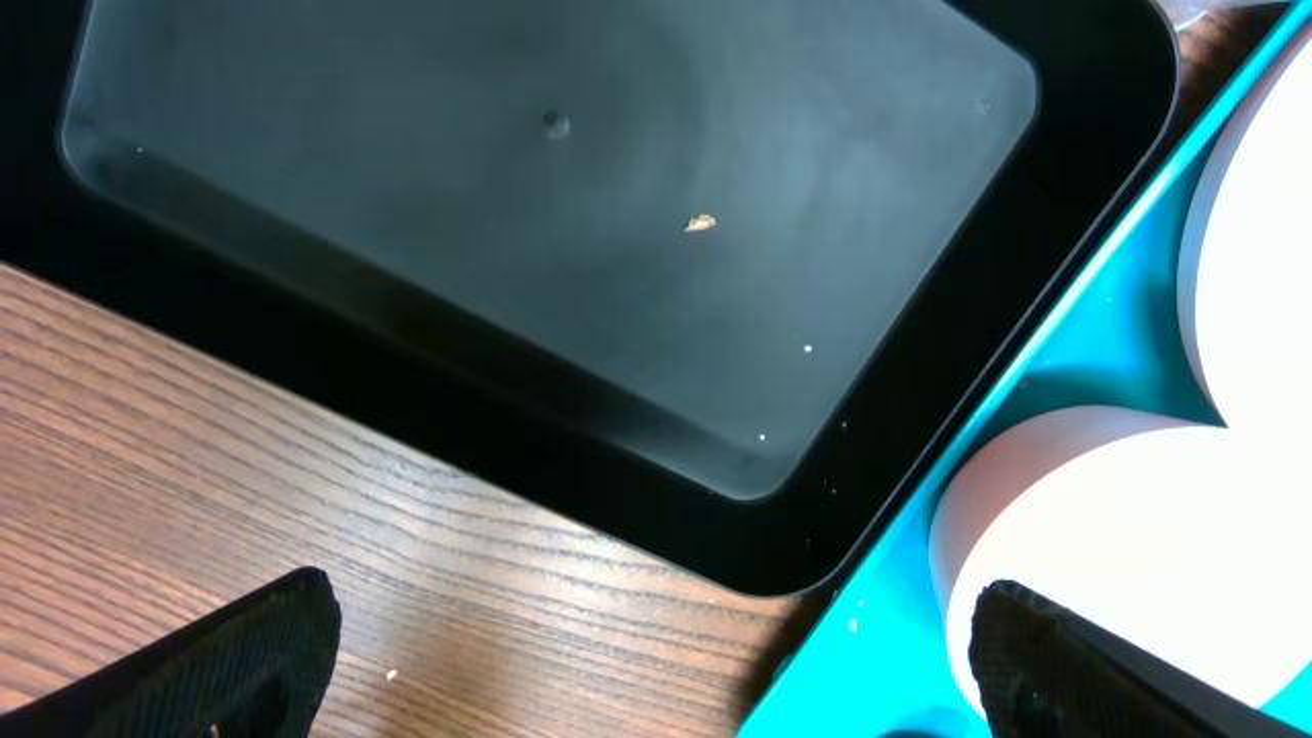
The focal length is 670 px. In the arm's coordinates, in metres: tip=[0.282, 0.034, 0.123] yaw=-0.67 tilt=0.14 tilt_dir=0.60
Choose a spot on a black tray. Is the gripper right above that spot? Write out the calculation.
Black tray: pixel (708, 386)
Where the gripper would land: (638, 351)
Error right in the image ≈ 0.024 m
Error up in the image ≈ -0.012 m
Image right, in the arm's axes = (cos(yaw), sin(yaw)) = (cos(-0.67), sin(-0.67)) = (0.784, -0.621)
Image up, in the arm's axes = (-sin(yaw), cos(yaw)) = (0.621, 0.784)
Move = error right × image right + error up × image up = 0.024 × (0.784, -0.621) + (-0.012) × (0.621, 0.784) = (0.011, -0.024) m
Goal = tip + move = (0.282, 0.034) + (0.011, -0.024) = (0.293, 0.010) m
Distance to move = √(0.011² + (-0.024)²) = 0.026 m
Lined up (within 0.02 m)? 0.026 ≥ 0.02, so no
